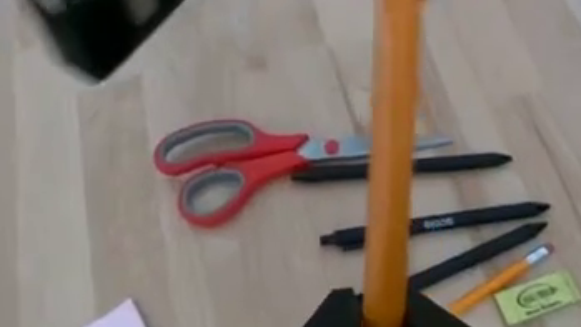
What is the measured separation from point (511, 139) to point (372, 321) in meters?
0.303

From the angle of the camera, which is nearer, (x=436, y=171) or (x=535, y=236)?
(x=535, y=236)

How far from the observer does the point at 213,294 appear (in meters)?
0.325

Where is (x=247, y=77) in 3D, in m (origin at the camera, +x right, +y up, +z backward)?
(-0.031, 0.062, -0.404)

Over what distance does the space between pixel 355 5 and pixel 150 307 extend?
0.270 m

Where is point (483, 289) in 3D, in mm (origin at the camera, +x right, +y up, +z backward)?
(113, -73, -304)

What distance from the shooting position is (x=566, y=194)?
33.2 centimetres

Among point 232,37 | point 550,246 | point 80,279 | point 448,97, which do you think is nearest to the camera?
point 550,246

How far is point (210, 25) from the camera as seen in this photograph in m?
0.433

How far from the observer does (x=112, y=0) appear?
16.3cm

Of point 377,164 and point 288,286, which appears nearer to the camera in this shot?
point 377,164

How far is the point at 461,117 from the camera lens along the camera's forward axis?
0.368 m

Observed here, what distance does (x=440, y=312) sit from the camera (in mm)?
90

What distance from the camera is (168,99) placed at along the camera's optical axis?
0.402 m

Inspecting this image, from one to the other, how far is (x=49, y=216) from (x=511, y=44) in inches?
13.62

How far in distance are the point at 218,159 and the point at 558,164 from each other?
223 millimetres

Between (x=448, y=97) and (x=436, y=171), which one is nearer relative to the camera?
(x=436, y=171)

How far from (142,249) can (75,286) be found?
0.046m

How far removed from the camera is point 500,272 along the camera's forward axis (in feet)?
1.009

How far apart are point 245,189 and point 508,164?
172 millimetres

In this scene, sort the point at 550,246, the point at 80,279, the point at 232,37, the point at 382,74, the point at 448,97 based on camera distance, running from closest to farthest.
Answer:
the point at 382,74
the point at 550,246
the point at 80,279
the point at 448,97
the point at 232,37

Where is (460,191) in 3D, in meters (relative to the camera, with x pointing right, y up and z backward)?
(0.110, -0.018, -0.341)

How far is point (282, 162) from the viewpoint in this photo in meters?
0.356
